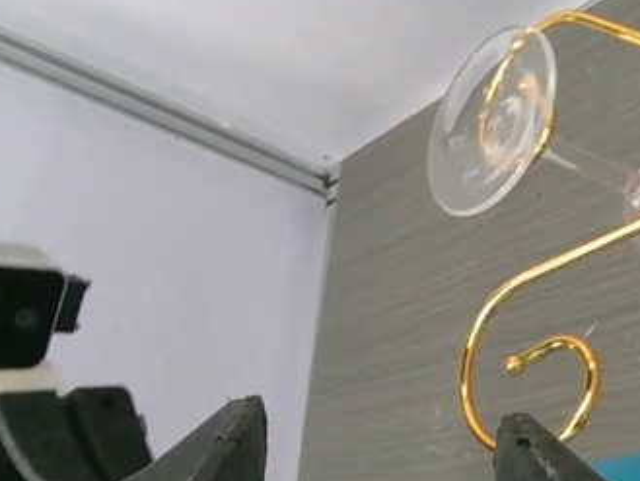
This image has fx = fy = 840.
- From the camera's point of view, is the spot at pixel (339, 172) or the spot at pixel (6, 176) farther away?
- The spot at pixel (339, 172).
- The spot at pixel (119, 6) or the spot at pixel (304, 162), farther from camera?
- The spot at pixel (304, 162).
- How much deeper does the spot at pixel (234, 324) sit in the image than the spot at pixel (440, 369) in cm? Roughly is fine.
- 27cm.
